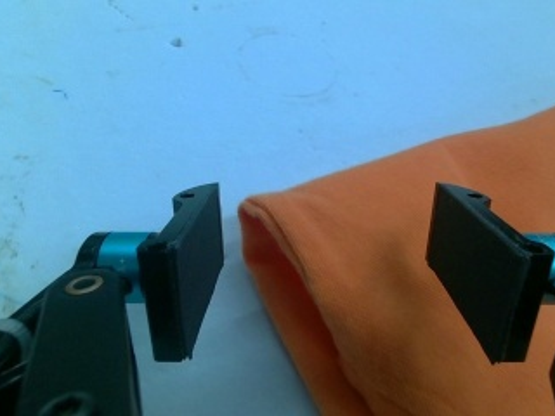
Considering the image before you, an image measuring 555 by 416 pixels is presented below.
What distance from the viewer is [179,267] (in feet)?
0.234

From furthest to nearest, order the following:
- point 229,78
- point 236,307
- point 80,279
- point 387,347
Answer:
1. point 229,78
2. point 236,307
3. point 387,347
4. point 80,279

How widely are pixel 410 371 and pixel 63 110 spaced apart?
0.153 m

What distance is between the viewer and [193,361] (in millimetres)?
107

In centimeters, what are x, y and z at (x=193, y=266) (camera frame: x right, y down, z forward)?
(-1.7, 1.2, 7.9)

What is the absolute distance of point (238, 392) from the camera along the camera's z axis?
0.342 ft

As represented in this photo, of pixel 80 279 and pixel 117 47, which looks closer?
pixel 80 279

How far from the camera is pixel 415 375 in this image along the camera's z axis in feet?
0.301

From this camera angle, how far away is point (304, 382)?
98 millimetres

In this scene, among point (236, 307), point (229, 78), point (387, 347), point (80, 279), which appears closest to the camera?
point (80, 279)

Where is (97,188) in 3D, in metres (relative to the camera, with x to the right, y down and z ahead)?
(-0.062, -0.007, 0.134)

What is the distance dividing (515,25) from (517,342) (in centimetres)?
26.7

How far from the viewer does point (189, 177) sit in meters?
0.142

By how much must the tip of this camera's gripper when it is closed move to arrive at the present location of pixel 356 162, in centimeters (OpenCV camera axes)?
(1.9, -2.1, 4.7)

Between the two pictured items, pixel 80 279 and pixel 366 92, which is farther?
pixel 366 92

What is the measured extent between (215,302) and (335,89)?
0.120 metres

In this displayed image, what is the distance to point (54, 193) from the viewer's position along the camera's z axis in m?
0.130

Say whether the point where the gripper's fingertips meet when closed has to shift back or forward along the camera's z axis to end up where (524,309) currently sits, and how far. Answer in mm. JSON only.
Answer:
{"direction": "back", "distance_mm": 41}

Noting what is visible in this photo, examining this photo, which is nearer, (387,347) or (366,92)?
(387,347)

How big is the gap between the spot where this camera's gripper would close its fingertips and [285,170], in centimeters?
4.4

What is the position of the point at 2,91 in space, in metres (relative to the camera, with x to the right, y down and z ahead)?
(-0.108, -0.046, 0.151)

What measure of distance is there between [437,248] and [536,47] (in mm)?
223

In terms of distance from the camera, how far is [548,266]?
6.8cm

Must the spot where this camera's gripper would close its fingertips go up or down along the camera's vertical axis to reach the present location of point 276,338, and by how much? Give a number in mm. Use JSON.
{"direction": "down", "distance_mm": 36}

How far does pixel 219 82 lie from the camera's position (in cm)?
17.3

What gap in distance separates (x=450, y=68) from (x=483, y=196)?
14.8cm

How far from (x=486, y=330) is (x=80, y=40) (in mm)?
195
